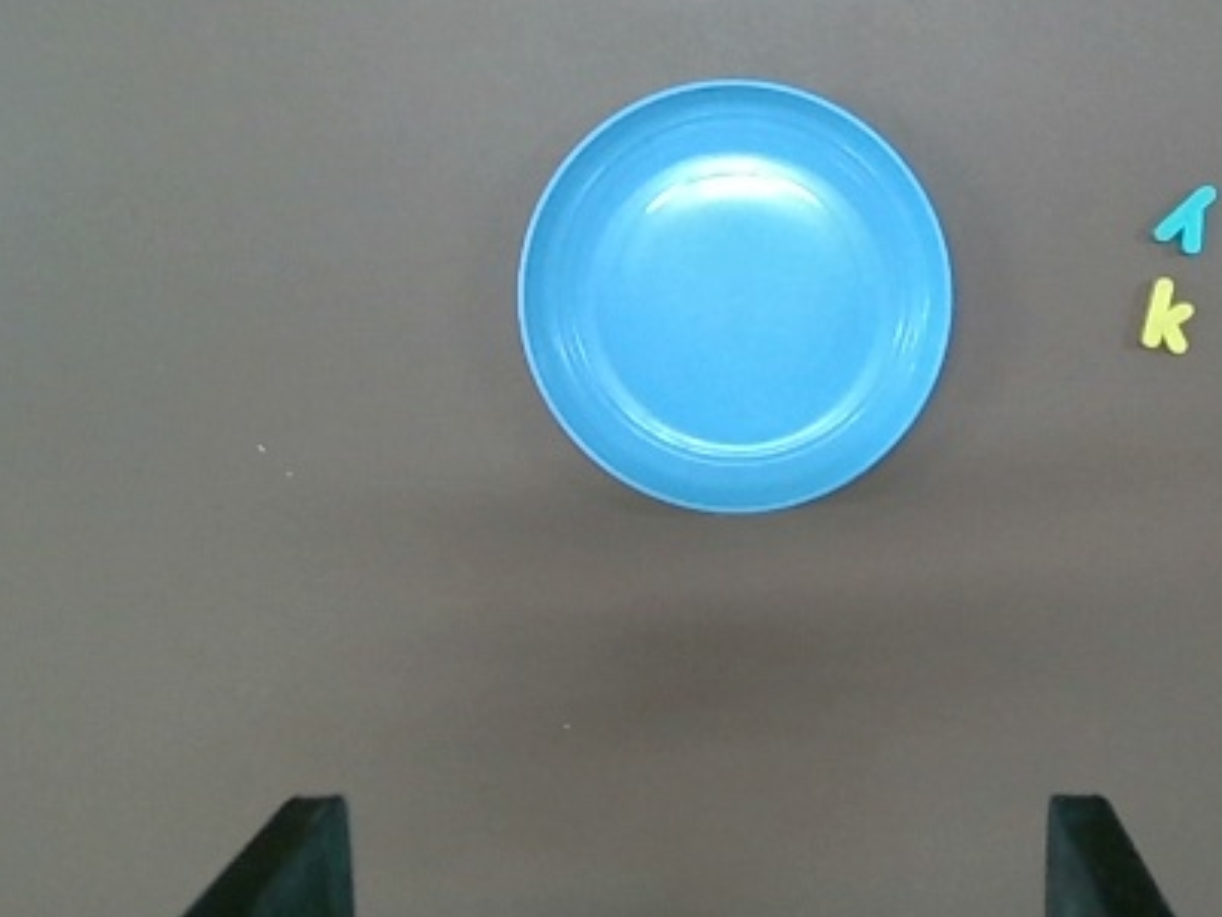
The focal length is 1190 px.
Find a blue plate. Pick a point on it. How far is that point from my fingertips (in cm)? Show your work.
Where the fingertips would meet: at (703, 822), depth ≈ 16.4 cm
Blue plate: at (738, 263), depth ≈ 55.4 cm
Ahead = object depth - fingertip depth = 55.4 - 16.4 = 39.0 cm
Right of the fingertips ≈ -0.8 cm
Down from the fingertips ≈ -11.5 cm
Straight-line distance = √(ahead² + right² + down²) = √(39.0² + (-0.8)² + (-11.5)²) = 40.7 cm
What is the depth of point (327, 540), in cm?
57.4
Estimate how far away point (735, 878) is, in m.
0.599
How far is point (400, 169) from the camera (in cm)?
55.1
